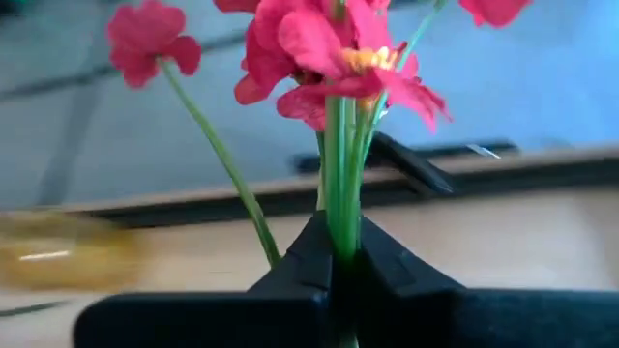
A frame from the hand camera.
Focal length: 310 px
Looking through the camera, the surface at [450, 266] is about 24.7 cm away.
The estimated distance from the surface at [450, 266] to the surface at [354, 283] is 20.3 cm.
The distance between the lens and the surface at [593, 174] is 24.0 cm.
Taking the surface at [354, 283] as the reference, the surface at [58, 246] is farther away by 16.4 cm.
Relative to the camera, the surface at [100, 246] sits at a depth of 26.0 cm.
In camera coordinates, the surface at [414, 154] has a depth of 26.5 cm.
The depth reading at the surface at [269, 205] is 30.2 cm.
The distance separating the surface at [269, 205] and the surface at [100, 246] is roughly 14.6 cm.
